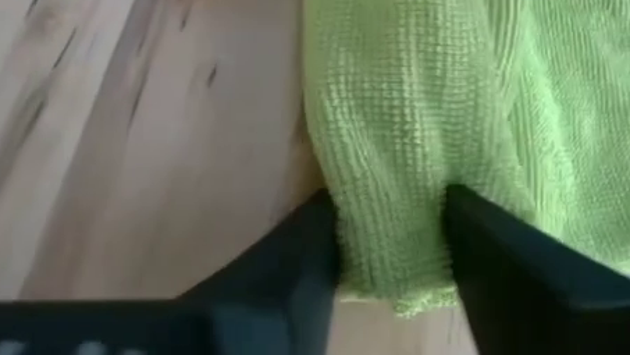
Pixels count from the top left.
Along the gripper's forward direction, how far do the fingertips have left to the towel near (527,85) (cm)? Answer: roughly 2.3cm
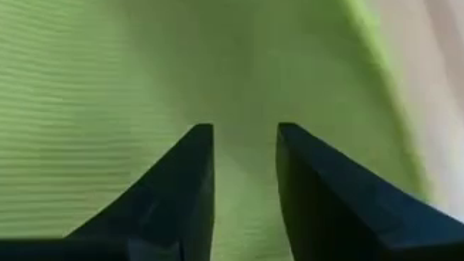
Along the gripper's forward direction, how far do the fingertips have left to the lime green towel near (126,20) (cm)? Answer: roughly 4.8cm
